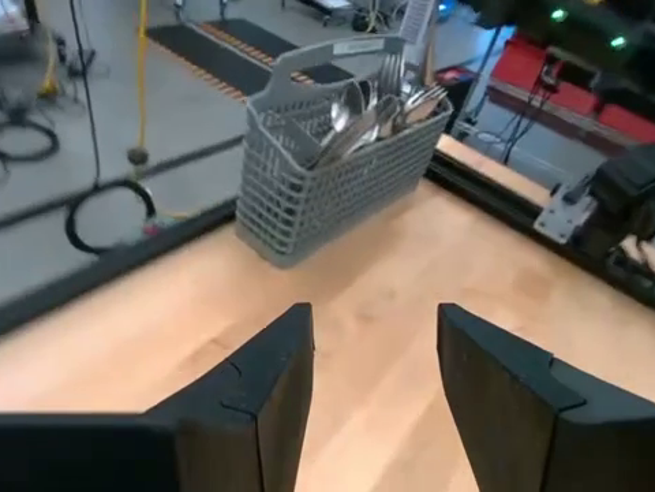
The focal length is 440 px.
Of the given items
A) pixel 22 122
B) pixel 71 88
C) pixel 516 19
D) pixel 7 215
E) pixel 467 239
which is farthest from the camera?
pixel 71 88

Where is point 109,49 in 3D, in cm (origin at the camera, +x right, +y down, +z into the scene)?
(-130.8, -117.8, 267.1)

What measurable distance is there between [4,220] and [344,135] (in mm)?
1579

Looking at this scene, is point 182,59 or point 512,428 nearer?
point 512,428

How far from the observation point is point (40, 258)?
145.2cm

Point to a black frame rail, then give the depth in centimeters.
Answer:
[60, 301], 39.1 centimeters

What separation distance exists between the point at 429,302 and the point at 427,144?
21.5 cm

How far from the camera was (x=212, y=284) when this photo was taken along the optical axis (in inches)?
17.83

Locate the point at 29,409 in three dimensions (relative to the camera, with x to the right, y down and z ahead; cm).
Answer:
(-21.9, 12.0, 32.4)

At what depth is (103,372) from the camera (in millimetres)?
357

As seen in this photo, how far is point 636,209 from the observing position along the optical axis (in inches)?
21.36

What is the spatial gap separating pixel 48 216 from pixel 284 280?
147.2cm

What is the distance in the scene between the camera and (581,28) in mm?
403

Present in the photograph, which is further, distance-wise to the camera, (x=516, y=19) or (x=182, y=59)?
(x=182, y=59)

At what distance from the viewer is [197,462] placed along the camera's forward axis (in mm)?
40

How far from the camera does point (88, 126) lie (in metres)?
2.053

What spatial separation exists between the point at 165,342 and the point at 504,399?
0.368m

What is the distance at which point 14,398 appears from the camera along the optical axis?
32.6 cm
